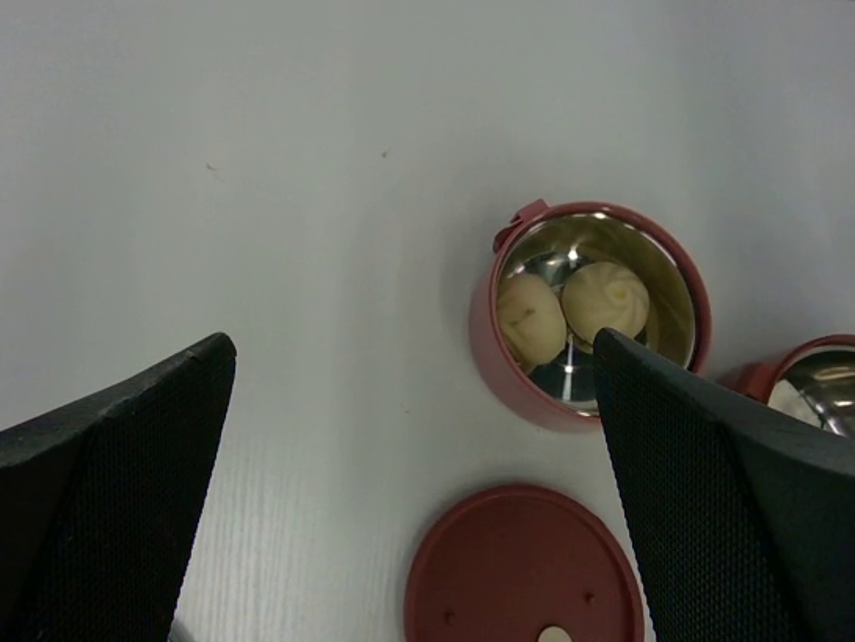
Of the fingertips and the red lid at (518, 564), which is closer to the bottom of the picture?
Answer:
The red lid at (518, 564)
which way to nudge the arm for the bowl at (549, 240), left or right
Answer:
Right
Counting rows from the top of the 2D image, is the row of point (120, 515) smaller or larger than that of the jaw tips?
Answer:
Larger
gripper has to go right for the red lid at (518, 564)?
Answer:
Yes
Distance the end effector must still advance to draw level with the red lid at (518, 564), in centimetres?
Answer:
1.9cm
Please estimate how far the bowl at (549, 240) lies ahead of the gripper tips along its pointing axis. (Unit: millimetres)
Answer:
196mm
